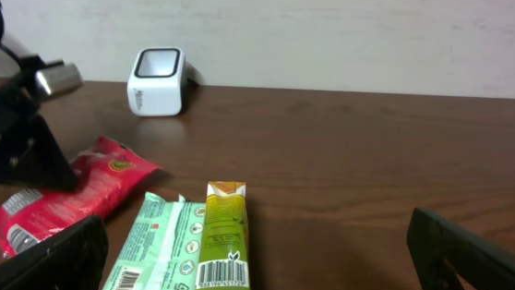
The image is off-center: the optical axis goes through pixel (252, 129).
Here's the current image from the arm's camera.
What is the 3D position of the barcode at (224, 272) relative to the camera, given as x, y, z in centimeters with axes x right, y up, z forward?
-1.9, -9.8, 20.2
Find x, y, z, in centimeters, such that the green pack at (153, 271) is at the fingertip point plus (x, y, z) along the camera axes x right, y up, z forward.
-8.0, -8.1, 14.7
